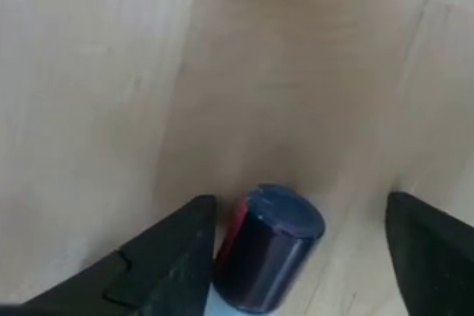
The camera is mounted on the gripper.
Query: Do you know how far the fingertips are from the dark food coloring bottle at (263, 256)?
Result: Approximately 0.7 in.
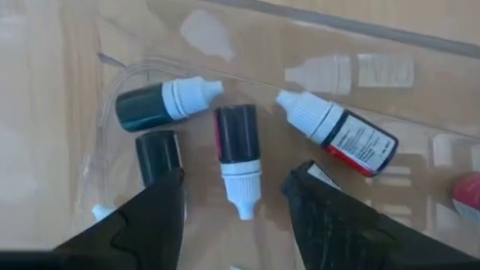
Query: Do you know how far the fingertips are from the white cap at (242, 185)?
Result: Approximately 1.1 in.
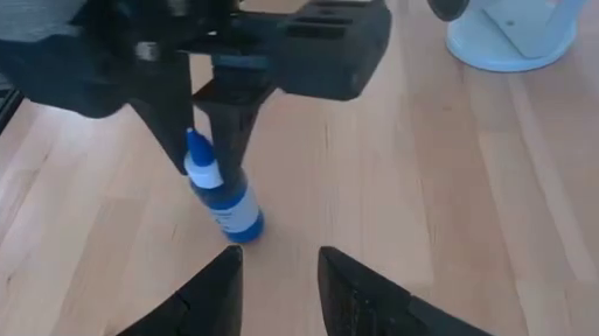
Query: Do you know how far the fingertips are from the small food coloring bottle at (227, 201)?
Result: Approximately 5.6 in.
